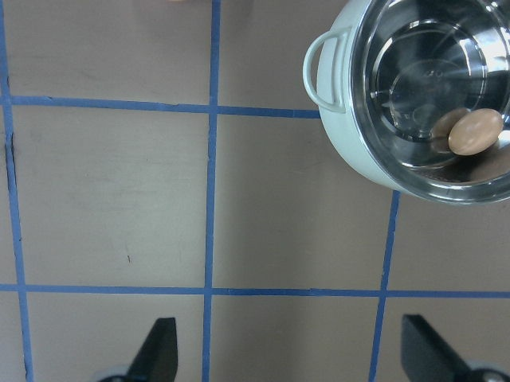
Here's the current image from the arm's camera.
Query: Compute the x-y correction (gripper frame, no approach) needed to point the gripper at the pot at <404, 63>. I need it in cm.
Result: right: 14.9cm, up: 17.3cm
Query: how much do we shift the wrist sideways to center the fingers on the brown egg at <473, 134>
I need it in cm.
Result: right: 21.8cm
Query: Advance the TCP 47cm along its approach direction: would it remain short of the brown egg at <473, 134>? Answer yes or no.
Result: no
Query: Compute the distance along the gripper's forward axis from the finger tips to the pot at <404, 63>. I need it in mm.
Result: about 262mm
